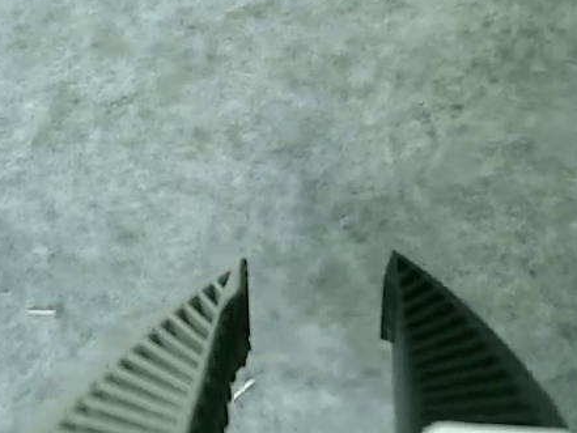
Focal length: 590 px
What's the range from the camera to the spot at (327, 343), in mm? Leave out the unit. 142
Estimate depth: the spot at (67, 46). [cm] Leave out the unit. 15.1
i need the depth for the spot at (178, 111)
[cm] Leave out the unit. 14.7
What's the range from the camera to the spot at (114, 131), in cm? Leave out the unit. 14.9
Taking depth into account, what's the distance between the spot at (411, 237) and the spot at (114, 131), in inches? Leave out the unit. 3.0
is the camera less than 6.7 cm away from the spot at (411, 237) No.
